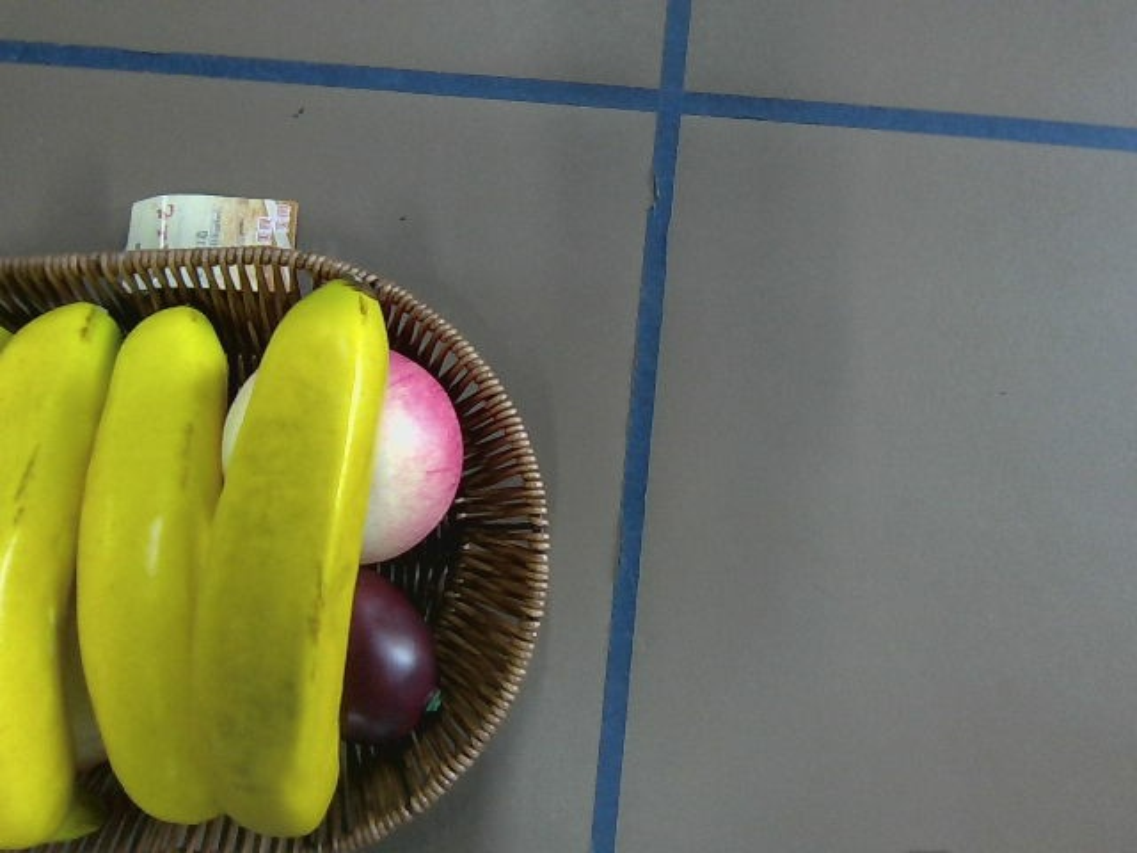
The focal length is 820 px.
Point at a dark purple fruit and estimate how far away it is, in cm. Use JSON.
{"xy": [382, 656], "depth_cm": 28.9}
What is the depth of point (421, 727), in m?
0.317
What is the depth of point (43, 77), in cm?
36.0
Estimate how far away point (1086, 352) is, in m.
0.346
